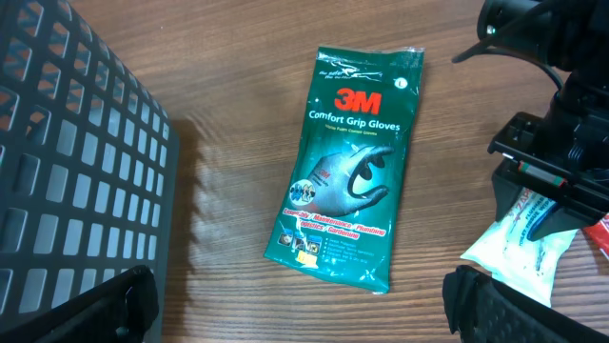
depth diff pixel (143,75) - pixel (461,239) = 154 millimeters.
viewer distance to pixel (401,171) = 357 millimeters.
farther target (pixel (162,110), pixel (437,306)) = Pixel (162,110).
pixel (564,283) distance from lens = 305 millimeters.
